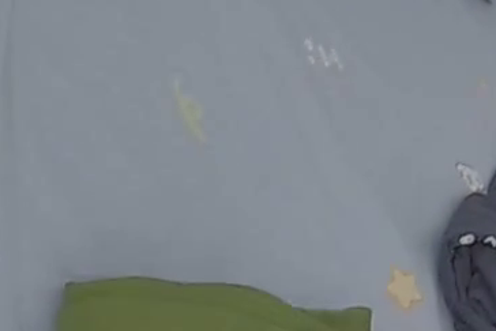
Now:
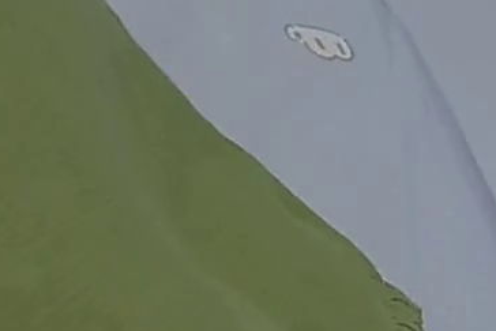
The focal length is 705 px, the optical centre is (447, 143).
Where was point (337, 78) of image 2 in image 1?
out of view
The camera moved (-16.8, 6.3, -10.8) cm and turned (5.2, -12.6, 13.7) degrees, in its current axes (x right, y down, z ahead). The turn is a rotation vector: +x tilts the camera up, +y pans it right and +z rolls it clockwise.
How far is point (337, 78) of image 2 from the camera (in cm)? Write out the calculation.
In image 1: out of view, so can't triangulate
Depth ~ 47.0 cm
